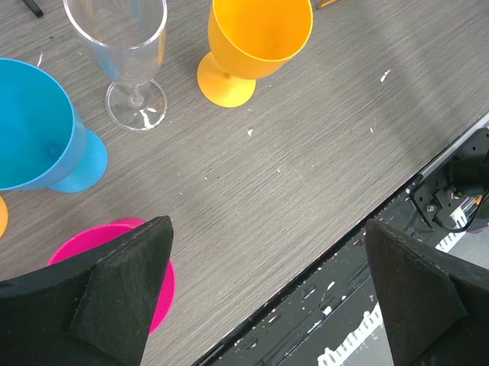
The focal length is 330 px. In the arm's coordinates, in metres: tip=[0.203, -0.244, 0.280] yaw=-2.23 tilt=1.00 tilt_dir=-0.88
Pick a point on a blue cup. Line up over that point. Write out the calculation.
Blue cup: pixel (24, 146)
Going straight down, the gripper lands at: (196, 218)
Error right in the picture ≈ -0.158 m
Error up in the picture ≈ 0.064 m
Picture right, in the arm's axes = (cos(yaw), sin(yaw)) = (cos(-2.23), sin(-2.23)) = (-0.612, -0.790)
Picture up, in the arm's axes = (-sin(yaw), cos(yaw)) = (0.790, -0.612)
Move = error right × picture right + error up × picture up = -0.158 × (-0.612, -0.790) + 0.064 × (0.790, -0.612) = (0.147, 0.086) m
New position = tip + move = (0.203, -0.244) + (0.147, 0.086) = (0.350, -0.158) m
Distance to move = √(0.147² + 0.086²) = 0.170 m
Already lined up (within 0.02 m)? 0.170 ≥ 0.02, so no
